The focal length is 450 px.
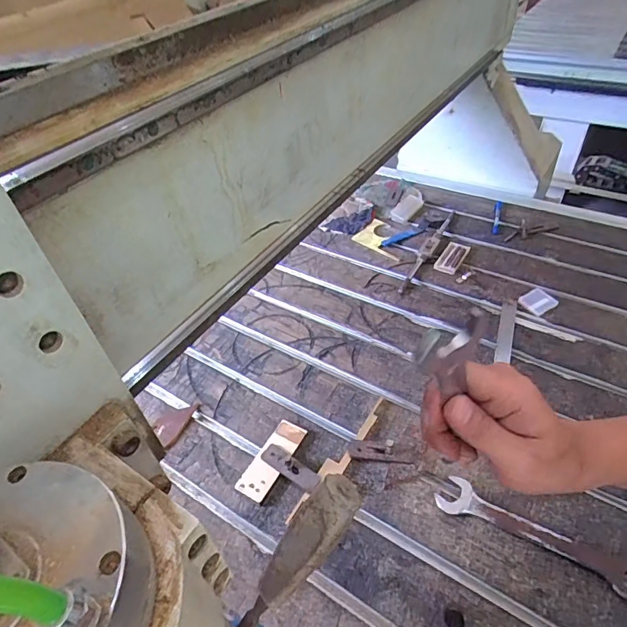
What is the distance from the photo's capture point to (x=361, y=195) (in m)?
1.229

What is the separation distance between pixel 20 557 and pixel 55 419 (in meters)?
0.083

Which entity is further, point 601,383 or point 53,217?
point 601,383

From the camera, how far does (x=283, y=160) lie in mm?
514

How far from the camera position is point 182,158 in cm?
38.8

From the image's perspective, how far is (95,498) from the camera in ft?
0.589

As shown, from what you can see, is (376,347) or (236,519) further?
(376,347)

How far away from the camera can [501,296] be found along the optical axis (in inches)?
36.07

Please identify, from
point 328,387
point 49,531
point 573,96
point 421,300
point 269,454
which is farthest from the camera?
point 573,96

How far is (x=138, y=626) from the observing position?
0.541 feet

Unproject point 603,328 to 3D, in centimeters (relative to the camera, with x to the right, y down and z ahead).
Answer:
(54.6, 2.7, 84.1)

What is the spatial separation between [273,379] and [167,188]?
1.607 feet

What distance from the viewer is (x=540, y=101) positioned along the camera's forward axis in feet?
6.918

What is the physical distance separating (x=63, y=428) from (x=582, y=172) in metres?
2.451

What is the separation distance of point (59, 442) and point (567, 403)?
0.746 meters

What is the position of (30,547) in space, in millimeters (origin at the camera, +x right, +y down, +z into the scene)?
(-105, 86, 165)

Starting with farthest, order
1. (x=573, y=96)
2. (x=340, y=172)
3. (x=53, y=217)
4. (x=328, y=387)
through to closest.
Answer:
(x=573, y=96) > (x=328, y=387) > (x=340, y=172) > (x=53, y=217)

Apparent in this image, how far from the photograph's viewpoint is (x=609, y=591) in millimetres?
538

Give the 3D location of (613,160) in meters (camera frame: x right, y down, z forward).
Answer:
(1.364, -0.695, 2.025)

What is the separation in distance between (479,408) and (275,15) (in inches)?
16.46

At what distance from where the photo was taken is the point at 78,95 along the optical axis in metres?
0.317

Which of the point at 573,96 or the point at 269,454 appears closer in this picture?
the point at 269,454

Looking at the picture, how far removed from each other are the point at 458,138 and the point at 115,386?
3.521 feet
